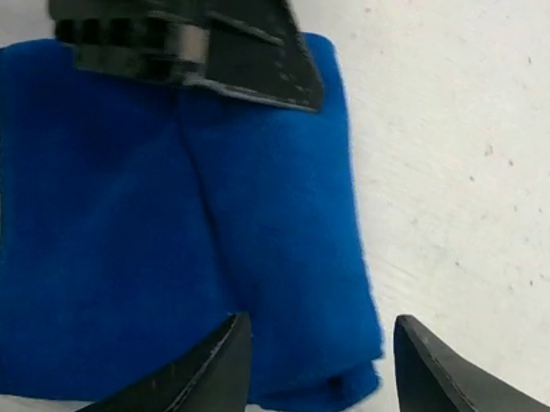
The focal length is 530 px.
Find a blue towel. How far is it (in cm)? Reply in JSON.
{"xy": [162, 210], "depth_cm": 21.5}
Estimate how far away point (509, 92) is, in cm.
30.5
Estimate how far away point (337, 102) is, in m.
0.235
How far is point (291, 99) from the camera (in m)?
0.210
